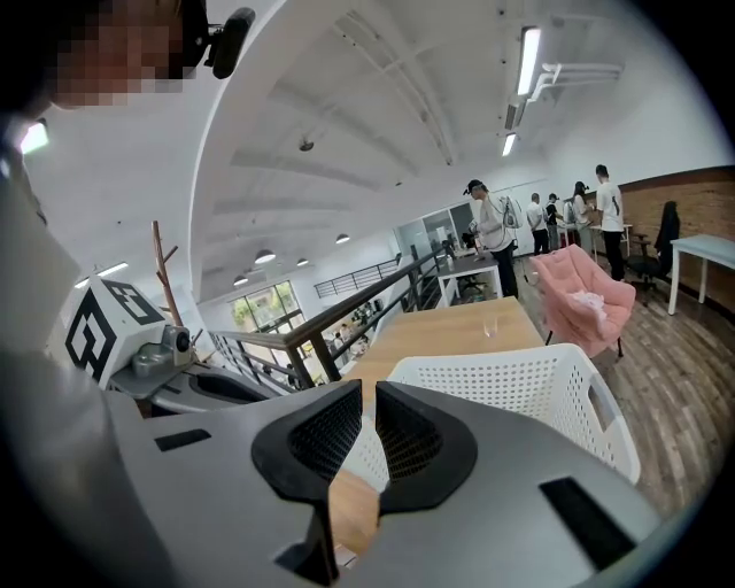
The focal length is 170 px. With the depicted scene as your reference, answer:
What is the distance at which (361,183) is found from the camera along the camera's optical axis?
14.646 feet

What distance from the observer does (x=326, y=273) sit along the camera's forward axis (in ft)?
21.194

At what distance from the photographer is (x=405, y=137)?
2.913 meters

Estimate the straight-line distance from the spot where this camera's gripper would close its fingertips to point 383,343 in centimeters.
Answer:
84.8

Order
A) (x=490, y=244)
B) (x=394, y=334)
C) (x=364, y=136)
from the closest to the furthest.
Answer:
(x=394, y=334) < (x=490, y=244) < (x=364, y=136)

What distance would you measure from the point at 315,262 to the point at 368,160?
4.116 meters

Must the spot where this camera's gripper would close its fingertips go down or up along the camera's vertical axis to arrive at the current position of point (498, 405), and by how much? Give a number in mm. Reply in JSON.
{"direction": "down", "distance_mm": 177}

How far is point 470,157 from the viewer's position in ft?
12.995

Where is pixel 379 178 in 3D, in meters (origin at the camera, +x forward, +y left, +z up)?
(4.493, -0.319, 3.431)

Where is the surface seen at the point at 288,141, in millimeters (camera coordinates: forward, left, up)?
(2165, 1324, 2567)

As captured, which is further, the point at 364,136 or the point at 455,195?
the point at 455,195

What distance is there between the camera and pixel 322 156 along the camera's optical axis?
2.912 meters

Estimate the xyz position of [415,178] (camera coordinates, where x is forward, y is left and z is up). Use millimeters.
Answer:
(4954, -1524, 3856)

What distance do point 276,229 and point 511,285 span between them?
18.954 feet

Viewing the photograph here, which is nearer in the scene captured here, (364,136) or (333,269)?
(364,136)

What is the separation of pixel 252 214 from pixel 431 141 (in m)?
4.666

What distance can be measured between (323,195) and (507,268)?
183.60 inches

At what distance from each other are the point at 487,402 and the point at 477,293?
324.0cm

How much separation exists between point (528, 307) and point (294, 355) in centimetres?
308.9

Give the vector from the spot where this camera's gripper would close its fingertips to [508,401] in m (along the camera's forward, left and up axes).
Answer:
(0.159, -0.293, -0.163)

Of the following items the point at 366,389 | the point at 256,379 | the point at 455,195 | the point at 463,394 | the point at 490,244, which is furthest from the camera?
the point at 455,195

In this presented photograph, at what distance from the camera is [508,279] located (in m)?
1.898

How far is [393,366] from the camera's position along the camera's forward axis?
69.5 centimetres

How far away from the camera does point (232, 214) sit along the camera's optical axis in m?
3.161

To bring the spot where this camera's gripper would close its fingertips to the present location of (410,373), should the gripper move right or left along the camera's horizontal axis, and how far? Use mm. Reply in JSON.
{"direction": "right", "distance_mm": 102}

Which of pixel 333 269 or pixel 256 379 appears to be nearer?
pixel 256 379

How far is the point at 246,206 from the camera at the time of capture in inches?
127.41
